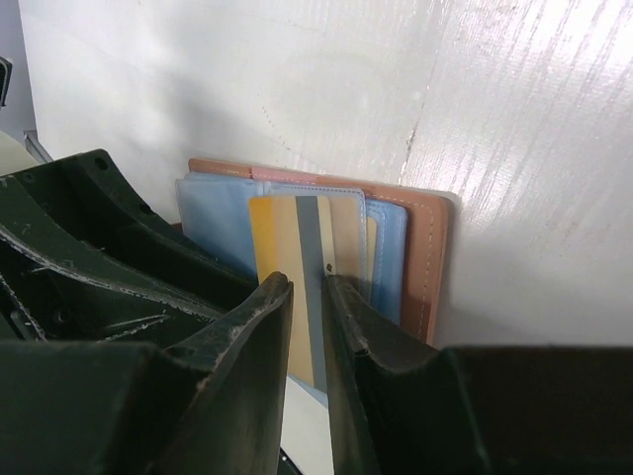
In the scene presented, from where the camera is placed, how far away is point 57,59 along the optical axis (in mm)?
398

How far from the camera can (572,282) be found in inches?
3.93

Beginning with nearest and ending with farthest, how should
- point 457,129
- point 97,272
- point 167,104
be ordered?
point 457,129 → point 97,272 → point 167,104

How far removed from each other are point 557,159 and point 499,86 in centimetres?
2.5

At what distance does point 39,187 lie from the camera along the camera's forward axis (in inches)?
7.05

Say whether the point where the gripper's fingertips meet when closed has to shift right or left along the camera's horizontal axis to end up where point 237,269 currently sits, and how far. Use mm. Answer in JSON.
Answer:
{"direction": "left", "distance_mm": 37}

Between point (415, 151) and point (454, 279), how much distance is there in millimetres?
43

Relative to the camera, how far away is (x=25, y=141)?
594 mm

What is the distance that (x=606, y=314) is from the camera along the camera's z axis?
9.6 centimetres

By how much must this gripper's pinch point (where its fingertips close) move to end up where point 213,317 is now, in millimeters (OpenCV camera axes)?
(-41, 16, 16)

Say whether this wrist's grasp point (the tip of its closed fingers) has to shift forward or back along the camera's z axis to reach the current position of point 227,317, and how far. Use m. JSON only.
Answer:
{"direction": "back", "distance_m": 0.052}

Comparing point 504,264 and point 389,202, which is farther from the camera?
point 389,202

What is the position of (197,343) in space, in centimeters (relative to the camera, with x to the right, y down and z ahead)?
(-2.4, 2.2, 7.9)

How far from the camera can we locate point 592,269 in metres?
0.096

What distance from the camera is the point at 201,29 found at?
199mm

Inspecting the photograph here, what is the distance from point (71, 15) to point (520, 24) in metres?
0.389

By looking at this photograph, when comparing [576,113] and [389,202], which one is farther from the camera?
[389,202]

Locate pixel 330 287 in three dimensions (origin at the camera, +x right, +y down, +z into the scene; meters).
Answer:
(0.005, 0.017, 0.126)

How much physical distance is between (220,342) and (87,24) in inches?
13.83

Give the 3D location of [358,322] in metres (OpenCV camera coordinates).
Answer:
(0.011, 0.021, 0.094)

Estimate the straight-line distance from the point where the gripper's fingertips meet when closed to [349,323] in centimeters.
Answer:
5.7

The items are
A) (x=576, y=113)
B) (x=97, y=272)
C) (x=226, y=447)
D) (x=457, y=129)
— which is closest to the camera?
(x=226, y=447)

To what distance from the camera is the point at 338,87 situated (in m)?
0.143

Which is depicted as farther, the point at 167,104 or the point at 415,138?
the point at 167,104

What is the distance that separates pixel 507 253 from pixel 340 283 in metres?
0.051

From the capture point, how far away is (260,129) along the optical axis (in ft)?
0.591

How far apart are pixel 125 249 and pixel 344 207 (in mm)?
121
